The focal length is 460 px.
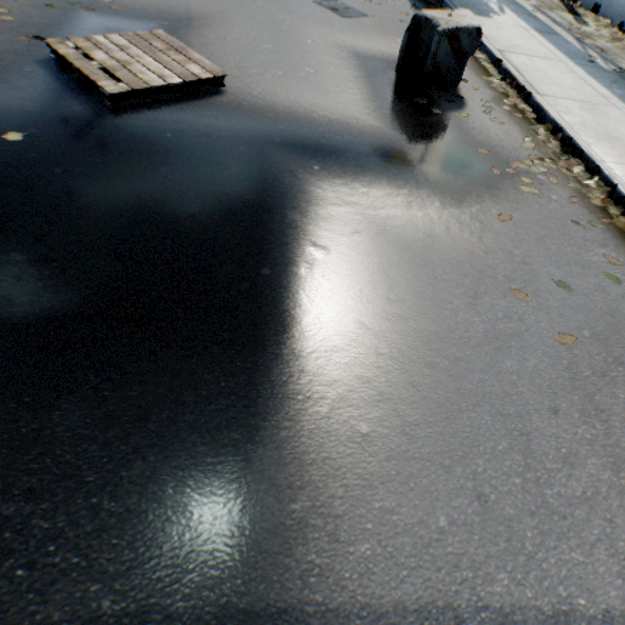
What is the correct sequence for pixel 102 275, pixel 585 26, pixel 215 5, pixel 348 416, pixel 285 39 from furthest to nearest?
pixel 585 26
pixel 215 5
pixel 285 39
pixel 102 275
pixel 348 416

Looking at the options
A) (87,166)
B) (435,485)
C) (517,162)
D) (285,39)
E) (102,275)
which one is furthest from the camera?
(285,39)

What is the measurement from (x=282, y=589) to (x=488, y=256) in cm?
281

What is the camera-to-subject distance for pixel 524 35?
26.9ft

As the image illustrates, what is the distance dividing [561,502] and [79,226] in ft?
11.4

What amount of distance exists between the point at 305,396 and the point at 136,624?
117cm

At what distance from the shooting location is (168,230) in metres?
3.43

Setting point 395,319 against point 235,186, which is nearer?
point 395,319

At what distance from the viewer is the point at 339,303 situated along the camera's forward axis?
10.4ft

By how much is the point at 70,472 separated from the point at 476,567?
191cm

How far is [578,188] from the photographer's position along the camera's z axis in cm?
470

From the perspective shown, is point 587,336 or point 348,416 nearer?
point 348,416

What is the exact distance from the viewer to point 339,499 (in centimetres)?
234

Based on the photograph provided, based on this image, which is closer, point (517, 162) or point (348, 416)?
point (348, 416)

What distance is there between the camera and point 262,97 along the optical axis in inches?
200

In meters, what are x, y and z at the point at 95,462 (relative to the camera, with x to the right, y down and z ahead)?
(-0.98, 0.67, 2.35)

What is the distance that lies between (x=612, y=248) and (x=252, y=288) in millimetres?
3427

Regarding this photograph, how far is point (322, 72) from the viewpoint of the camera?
5.84m

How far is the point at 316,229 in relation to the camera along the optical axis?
3.66m

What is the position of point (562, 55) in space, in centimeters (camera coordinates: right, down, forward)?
(474, -487, 767)

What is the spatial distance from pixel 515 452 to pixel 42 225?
3.38 meters

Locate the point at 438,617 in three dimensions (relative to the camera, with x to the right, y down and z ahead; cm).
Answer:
(55, 129, 207)

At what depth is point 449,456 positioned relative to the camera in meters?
2.54
